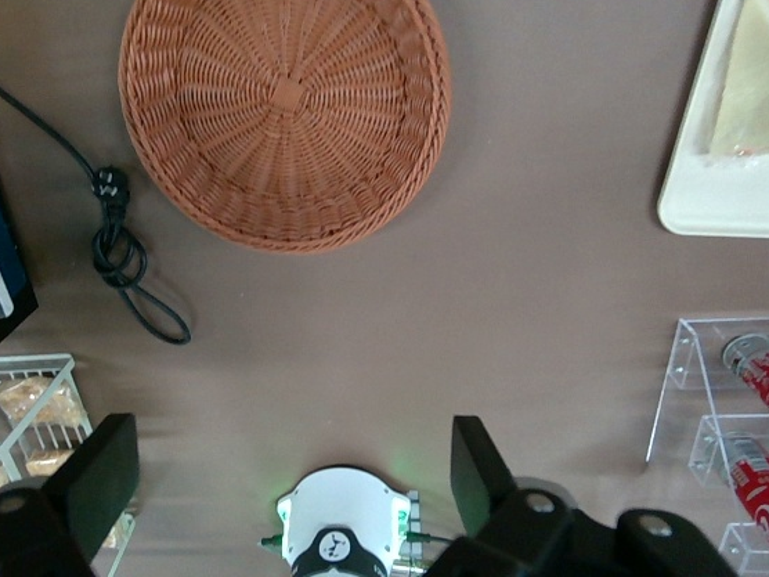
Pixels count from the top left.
Input: sideways offset the basket at (x=286, y=89) vs gripper
Give it in m. Roughly is fine.
Output: left 0.03
Input: In the approach direction, what's the distance between the fingertips and the basket at (x=286, y=89), in m? Roughly is fine. Number only.
Output: 0.37
Input: Vertically, in the gripper's view, how far is the basket at (x=286, y=89) from the jaws' center line, in m? Roughly is fine.
Output: up 0.15
